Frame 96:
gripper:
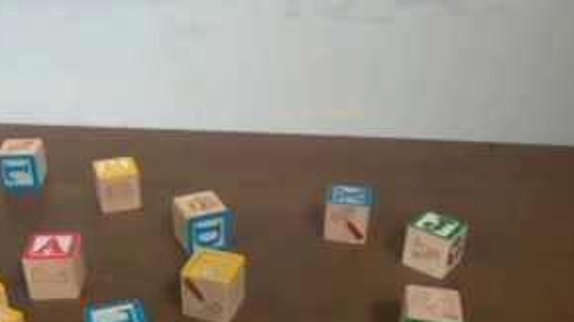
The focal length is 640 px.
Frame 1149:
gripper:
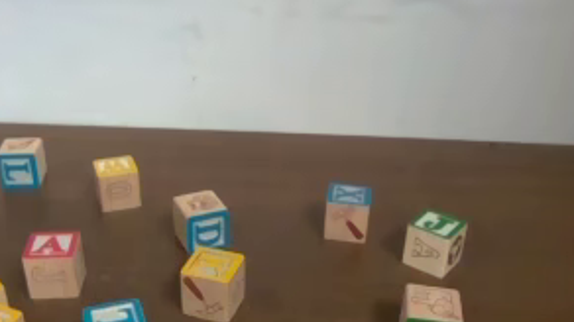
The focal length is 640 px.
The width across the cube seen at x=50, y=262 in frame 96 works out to 0.035 m.
